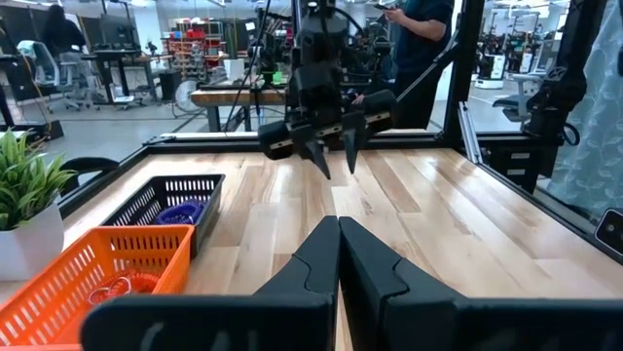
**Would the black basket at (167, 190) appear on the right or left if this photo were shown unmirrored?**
left

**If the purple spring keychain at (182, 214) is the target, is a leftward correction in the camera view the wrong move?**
no

